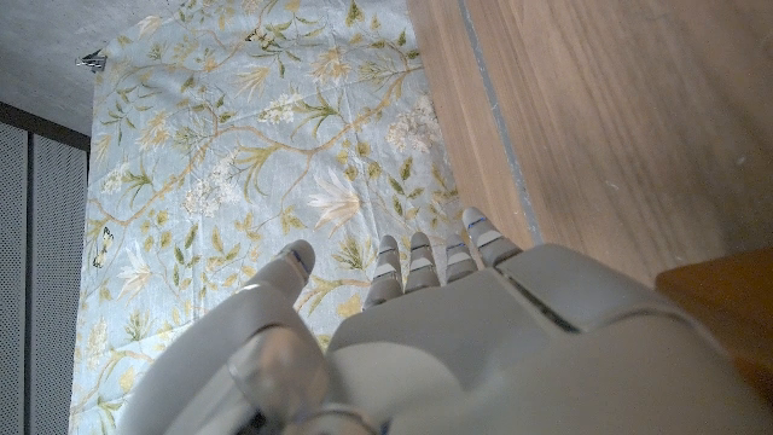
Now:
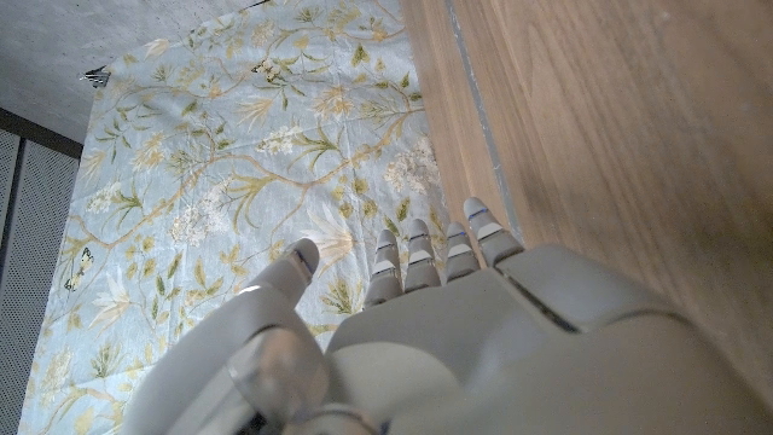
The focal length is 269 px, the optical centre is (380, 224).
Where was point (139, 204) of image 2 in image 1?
[149, 181]
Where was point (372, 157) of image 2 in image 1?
[373, 120]
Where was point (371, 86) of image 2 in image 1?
[368, 46]
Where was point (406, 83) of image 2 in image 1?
[403, 41]
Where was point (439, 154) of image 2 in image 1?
[440, 112]
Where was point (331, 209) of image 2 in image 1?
[337, 173]
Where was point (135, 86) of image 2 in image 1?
[132, 67]
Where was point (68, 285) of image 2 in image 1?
[95, 263]
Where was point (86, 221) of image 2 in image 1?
[102, 203]
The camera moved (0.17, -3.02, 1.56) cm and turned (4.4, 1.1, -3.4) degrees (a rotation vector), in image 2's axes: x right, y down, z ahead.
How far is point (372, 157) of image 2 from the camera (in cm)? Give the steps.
Same point in image 1: (373, 120)
Lens distortion: small, but non-square pixels can throw off triangulation
Estimated depth ≈ 54.5 cm
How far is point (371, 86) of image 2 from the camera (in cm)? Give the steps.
Same point in image 1: (368, 46)
Lens distortion: small, but non-square pixels can throw off triangulation
Estimated depth ≈ 61.3 cm
